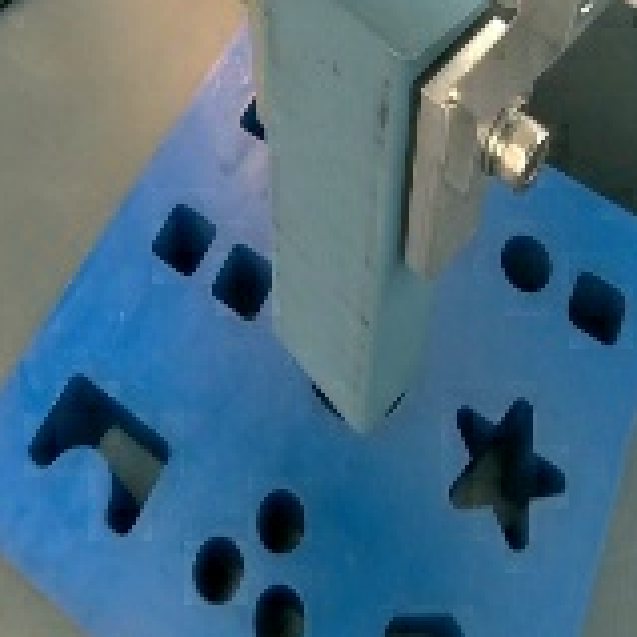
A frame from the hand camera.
Input: The surface at (x=42, y=626) or the surface at (x=450, y=518): which one is nearer the camera?
Output: the surface at (x=450, y=518)
Input: Guess how far the surface at (x=566, y=258) is from the lens.
Output: 276 millimeters
Input: Is the surface at (x=66, y=46) at a shallower depth than the surface at (x=190, y=234)?
Output: no
Input: How far into the scene is the surface at (x=490, y=362), counting from the camera?
Output: 259 millimeters
Input: depth of the surface at (x=598, y=86)
Output: 314 millimeters
